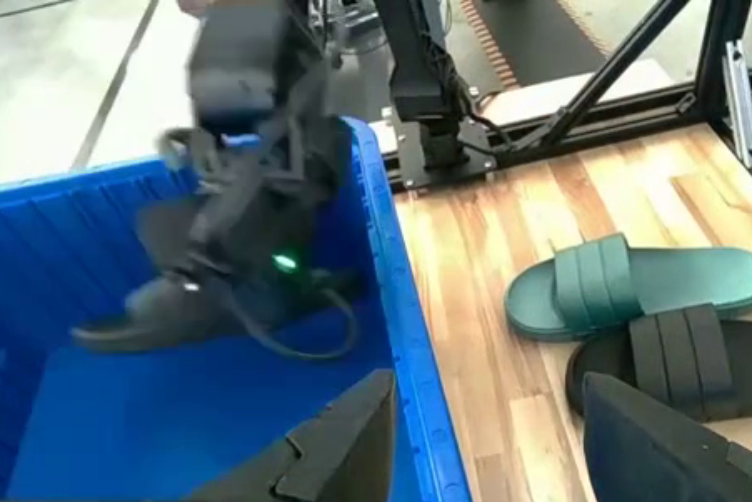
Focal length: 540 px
<question>Work out how far left or right the black slide at (724, 369) is from the claw.</question>
<answer>21.7 cm right</answer>
<question>How far does the TCP still need to travel forward to reach the level of the sage green slide at (606, 282)?</question>
<answer>about 39.3 cm</answer>
<question>What is the remaining forward travel for the fingers to reach the black slide at (724, 369)?</question>
<answer>about 30.4 cm</answer>
<question>How far to the side of the end effector does the sage green slide at (606, 282) lie?</question>
<answer>13.7 cm right</answer>
